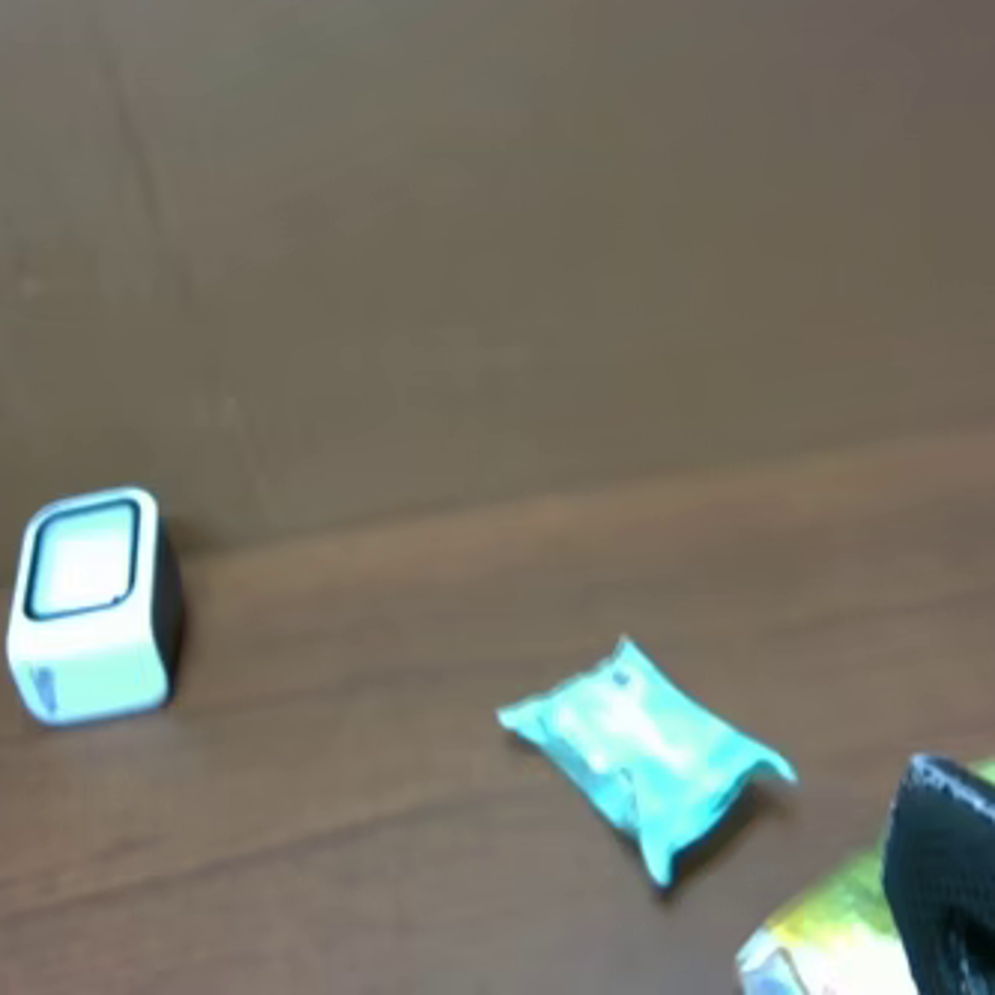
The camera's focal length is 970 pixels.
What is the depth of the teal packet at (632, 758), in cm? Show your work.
Physical span ~ 6.8 cm
Edges: (591, 798), (692, 701)
Apparent span = sqrt((692 - 591)**2 + (798 - 701)**2) = 140 px
Depth = focal length * physical span / apparent span = 970 * 6.8 / 140 = 47.1 cm
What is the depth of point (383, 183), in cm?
58.7
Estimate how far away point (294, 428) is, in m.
0.677
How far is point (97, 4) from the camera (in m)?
0.538
